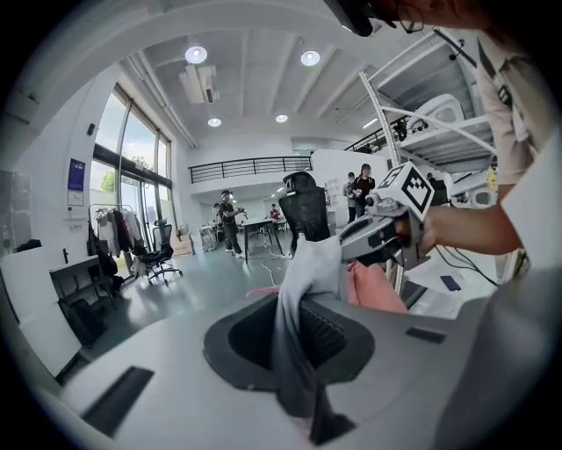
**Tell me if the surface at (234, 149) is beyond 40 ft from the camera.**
nope

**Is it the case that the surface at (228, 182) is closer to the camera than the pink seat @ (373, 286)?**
nope

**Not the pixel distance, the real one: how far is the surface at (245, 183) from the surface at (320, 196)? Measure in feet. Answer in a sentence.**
The Euclidean distance from the surface at (245, 183) to the surface at (320, 196) measures 16.6 ft.

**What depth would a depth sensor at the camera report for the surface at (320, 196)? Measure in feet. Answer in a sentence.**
The distance between the lens and the surface at (320, 196) is 3.1 ft.

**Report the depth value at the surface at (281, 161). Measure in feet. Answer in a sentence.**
The distance from the camera to the surface at (281, 161) comes out to 18.5 ft.

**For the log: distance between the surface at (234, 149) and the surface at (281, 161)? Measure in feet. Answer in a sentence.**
From the surface at (234, 149) to the surface at (281, 161) it is 7.0 ft.

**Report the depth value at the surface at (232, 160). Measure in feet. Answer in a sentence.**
Along the camera's viewing axis, the surface at (232, 160) is 16.9 ft out.

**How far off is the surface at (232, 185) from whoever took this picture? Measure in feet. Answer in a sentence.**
Measured from the camera, the surface at (232, 185) is 17.4 ft away.

